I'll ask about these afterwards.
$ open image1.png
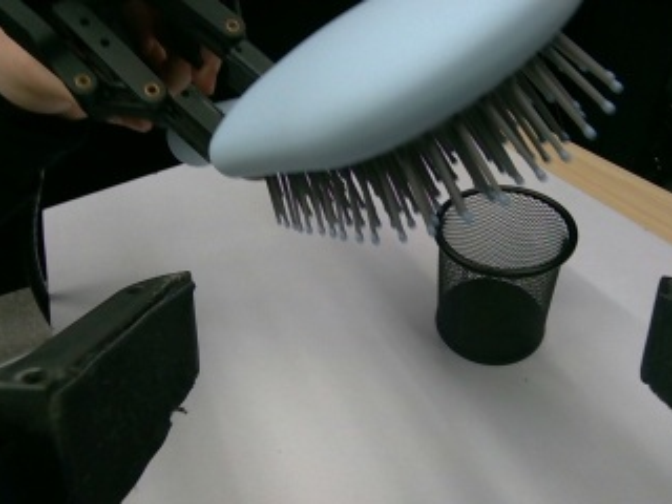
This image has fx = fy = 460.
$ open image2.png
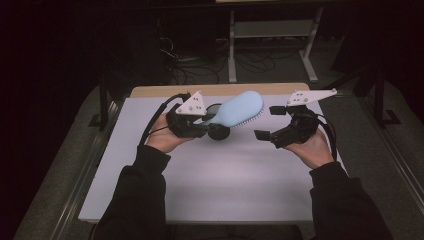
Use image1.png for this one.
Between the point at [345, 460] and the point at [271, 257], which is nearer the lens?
the point at [345, 460]
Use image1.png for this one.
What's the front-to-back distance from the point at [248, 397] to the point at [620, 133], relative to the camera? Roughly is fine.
96 centimeters
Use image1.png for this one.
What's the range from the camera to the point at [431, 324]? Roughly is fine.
36 centimeters
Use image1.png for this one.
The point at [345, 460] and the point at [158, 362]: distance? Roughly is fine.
24 centimeters
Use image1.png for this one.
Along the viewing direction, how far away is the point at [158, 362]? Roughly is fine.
8 centimeters
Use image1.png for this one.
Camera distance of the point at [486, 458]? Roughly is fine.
27 centimeters
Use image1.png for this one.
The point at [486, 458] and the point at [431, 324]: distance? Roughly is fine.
11 centimeters
